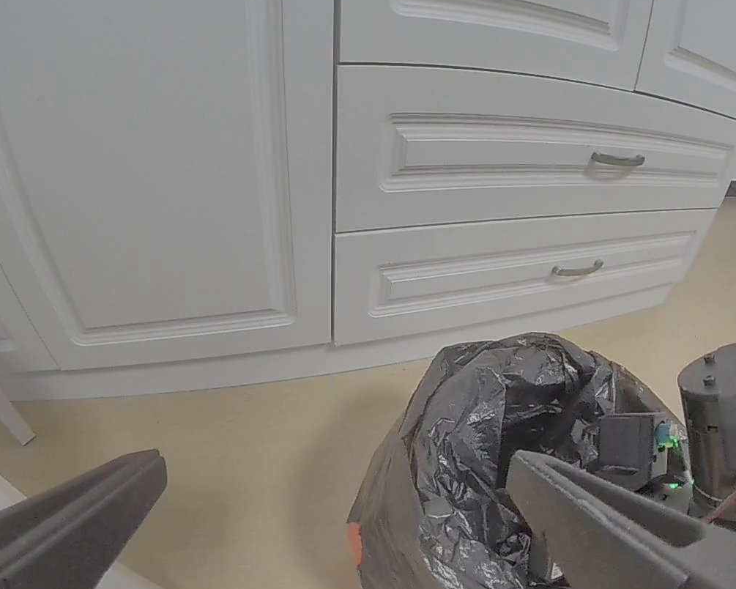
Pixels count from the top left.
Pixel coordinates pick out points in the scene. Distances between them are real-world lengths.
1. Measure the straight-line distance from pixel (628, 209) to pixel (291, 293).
Approximately 53.7 centimeters.
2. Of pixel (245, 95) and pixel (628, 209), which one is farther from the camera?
Pixel (628, 209).
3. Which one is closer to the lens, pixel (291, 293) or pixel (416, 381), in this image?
Pixel (291, 293).
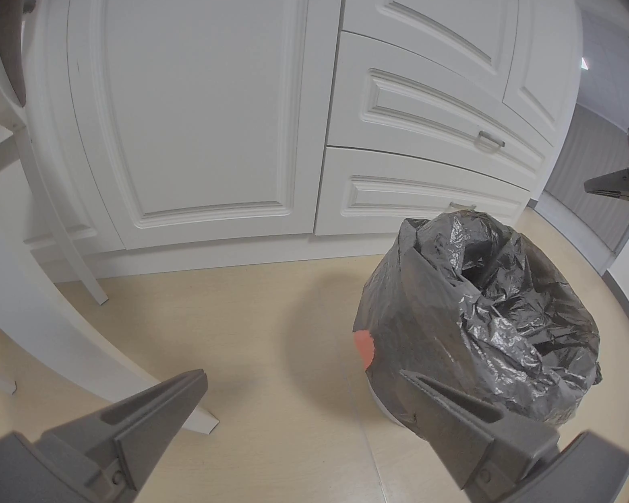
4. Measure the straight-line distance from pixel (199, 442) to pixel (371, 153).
Approximately 53.3 centimeters.
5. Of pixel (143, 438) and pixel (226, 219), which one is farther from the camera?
Pixel (226, 219).
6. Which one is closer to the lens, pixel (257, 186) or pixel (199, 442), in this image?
Pixel (199, 442).
